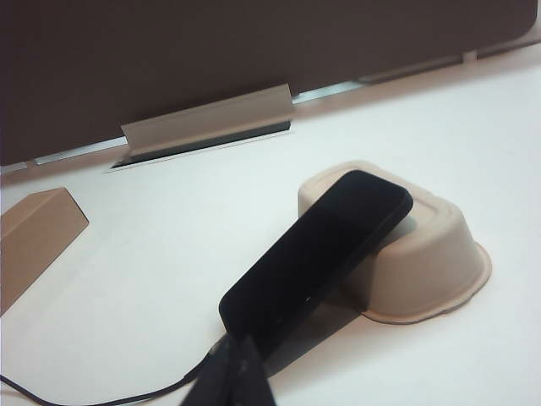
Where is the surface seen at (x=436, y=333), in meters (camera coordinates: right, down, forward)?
(0.108, 0.088, 0.258)

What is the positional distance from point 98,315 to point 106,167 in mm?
477

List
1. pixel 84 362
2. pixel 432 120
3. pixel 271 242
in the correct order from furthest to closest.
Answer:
pixel 432 120
pixel 271 242
pixel 84 362

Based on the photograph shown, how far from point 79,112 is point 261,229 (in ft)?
2.08

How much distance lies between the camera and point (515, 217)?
0.33 metres

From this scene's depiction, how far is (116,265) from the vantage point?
45.1 centimetres

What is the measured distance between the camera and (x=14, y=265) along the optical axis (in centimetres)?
45.4

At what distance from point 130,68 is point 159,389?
0.67m

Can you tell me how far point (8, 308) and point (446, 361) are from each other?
0.46 m

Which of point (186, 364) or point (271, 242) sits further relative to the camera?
point (271, 242)

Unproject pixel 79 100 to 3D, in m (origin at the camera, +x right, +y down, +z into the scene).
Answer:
(-0.422, -0.218, 0.830)

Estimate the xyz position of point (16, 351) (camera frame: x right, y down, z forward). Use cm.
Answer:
(-24.9, 14.4, 37.0)

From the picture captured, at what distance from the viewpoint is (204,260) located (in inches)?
16.05

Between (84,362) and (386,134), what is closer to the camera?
(84,362)

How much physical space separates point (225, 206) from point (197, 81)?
38.0cm

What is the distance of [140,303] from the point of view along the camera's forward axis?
377 millimetres

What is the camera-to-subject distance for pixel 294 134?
64.0 cm

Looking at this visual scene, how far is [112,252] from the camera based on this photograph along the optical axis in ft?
1.58

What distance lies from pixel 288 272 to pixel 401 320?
8.6cm

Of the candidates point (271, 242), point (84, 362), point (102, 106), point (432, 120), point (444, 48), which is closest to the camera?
point (84, 362)

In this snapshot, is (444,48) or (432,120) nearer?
(432,120)

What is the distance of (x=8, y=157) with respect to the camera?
0.95m

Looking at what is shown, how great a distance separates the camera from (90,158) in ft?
2.89
